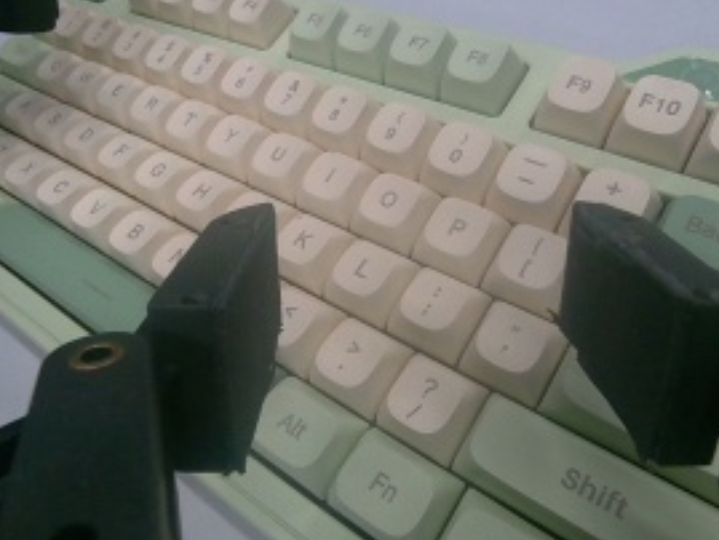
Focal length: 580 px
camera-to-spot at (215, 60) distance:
18.5 cm
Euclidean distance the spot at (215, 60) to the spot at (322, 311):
9.9 cm
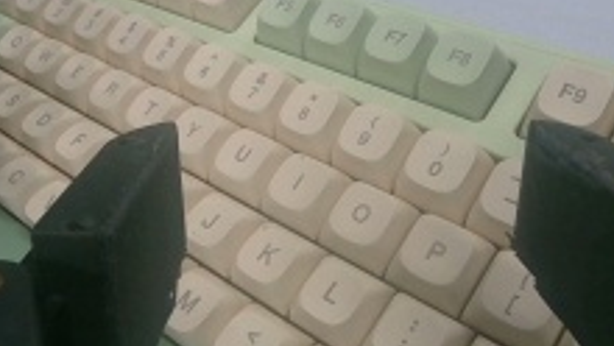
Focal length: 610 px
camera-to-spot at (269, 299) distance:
13.7 cm
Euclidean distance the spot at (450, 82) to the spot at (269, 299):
6.7 cm
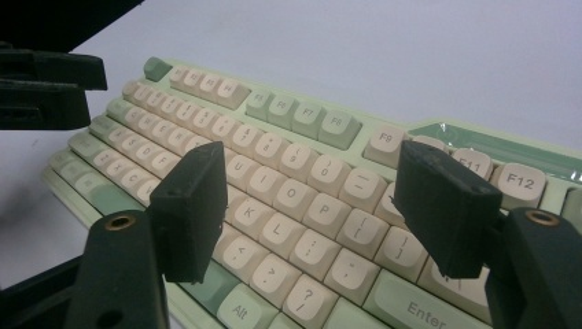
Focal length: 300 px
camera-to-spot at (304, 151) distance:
15.8 cm
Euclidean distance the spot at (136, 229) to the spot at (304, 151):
10.3 cm
